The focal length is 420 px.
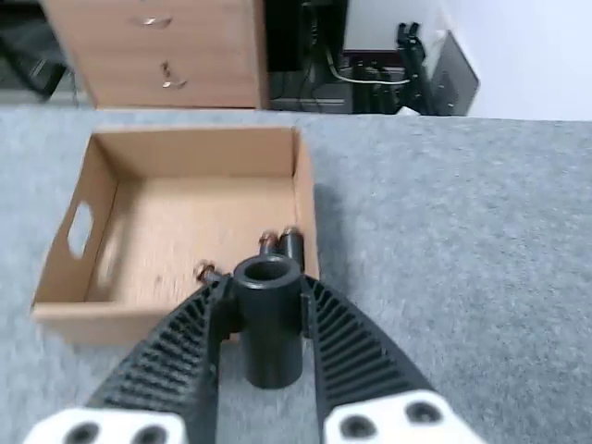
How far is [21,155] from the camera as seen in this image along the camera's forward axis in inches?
17.02

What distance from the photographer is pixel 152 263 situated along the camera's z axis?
35.9 centimetres

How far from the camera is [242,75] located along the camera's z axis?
1.131 meters

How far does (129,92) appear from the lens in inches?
46.59

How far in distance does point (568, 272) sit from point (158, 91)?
43.29 inches

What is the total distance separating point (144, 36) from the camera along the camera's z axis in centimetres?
105.2

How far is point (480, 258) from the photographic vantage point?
0.356 metres

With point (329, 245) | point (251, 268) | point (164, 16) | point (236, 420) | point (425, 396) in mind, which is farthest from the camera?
point (164, 16)

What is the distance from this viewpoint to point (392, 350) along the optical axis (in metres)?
0.093

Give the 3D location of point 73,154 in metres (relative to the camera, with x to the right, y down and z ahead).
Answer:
(-0.220, -0.063, 0.428)

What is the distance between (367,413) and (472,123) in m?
0.429

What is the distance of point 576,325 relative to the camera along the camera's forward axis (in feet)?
1.059

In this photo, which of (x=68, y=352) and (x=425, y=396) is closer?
(x=425, y=396)

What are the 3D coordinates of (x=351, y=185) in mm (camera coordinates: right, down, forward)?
(59, -31, 407)

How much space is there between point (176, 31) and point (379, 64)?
662mm

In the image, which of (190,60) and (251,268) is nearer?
(251,268)

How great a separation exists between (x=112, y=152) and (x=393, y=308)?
0.927 ft
